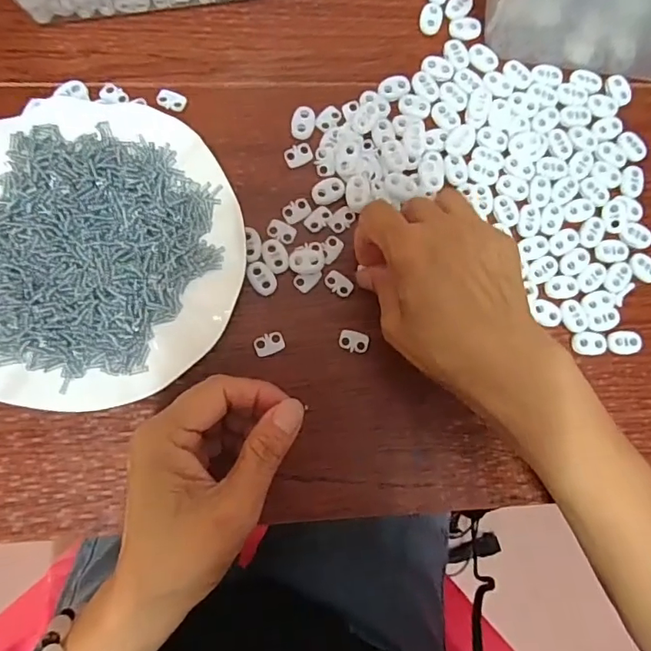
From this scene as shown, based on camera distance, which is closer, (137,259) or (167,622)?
(167,622)

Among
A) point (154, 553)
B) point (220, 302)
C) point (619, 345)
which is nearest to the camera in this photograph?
point (154, 553)

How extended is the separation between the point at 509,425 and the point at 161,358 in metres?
0.196

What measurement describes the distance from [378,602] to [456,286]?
0.301 metres

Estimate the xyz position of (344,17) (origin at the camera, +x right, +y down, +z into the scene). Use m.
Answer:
(0.014, -0.220, 0.373)

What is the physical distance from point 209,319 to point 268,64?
0.187 metres

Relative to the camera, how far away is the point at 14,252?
307mm

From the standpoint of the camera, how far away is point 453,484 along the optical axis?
0.332 m

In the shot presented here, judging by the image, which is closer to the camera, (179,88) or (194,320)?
(194,320)

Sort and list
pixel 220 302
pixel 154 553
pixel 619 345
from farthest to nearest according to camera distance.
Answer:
pixel 619 345 > pixel 220 302 > pixel 154 553

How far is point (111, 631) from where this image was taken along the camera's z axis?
231 mm

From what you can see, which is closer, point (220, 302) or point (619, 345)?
point (220, 302)

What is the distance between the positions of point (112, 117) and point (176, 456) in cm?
22.0

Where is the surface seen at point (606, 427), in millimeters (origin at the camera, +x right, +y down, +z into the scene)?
(143, 52, 266)

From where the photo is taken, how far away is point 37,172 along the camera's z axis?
312 millimetres

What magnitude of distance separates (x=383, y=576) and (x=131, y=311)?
11.69 inches

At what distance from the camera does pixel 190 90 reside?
0.350 metres

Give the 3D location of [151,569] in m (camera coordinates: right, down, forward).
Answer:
(-0.079, 0.110, 0.233)

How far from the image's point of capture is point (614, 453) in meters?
0.261

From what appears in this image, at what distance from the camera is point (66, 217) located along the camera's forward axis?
314 mm

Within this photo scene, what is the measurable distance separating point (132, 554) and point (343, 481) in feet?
0.444

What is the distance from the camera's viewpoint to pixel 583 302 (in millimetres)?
349

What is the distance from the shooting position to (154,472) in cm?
23.3
